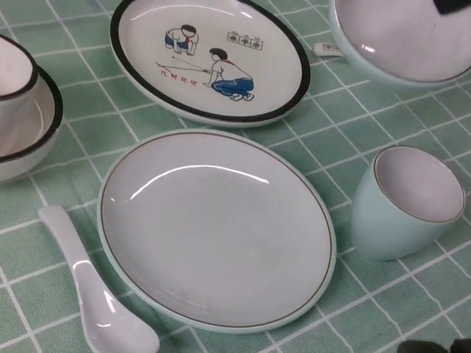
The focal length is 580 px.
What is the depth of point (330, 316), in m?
0.430
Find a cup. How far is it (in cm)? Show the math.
Location: (409, 196)
Edge pixels: (355, 248), (441, 162)
Size in pixels = √((441 − 355)² + (248 − 162)²) = 122 px
Physical size ≈ 9.2 cm
Distance from the camera = focal length × physical size ÷ size in pixels = 580 × 9.2 ÷ 122 = 43.7 cm
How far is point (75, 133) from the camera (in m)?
0.464
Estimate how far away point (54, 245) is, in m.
0.403
